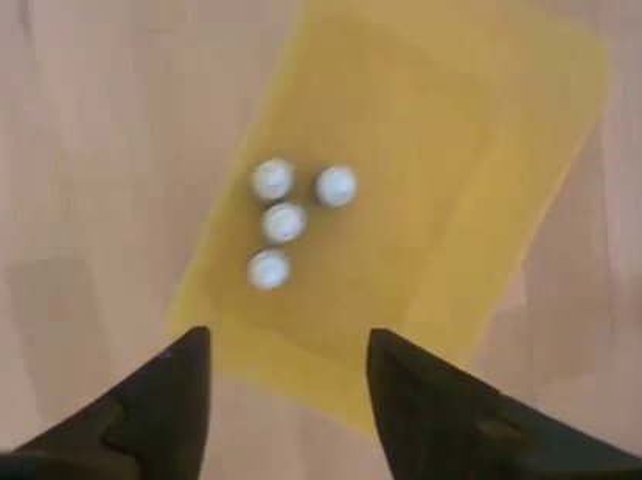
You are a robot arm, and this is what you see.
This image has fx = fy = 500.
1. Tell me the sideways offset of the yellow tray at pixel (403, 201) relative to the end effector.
7.1cm right
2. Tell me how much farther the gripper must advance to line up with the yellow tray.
16.6cm
